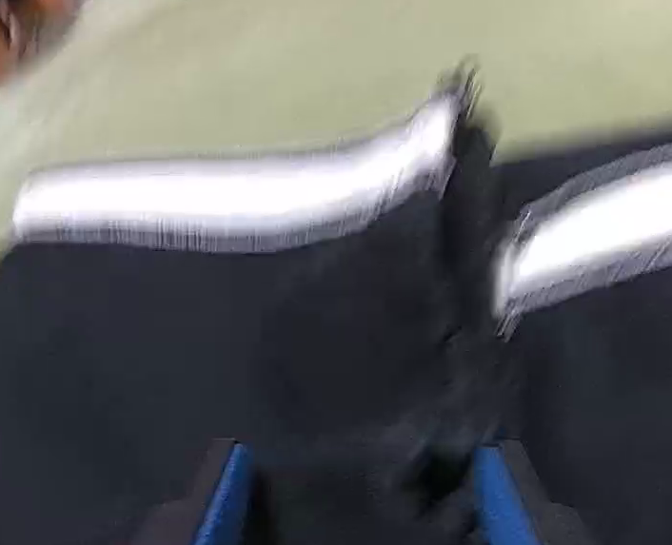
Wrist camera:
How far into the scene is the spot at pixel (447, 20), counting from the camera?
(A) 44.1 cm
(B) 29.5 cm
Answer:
(A)
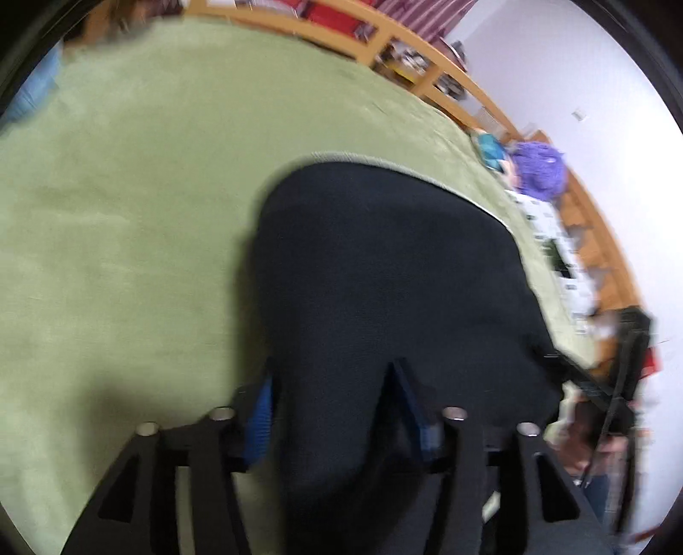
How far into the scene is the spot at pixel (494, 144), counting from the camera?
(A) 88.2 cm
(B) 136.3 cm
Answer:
(A)
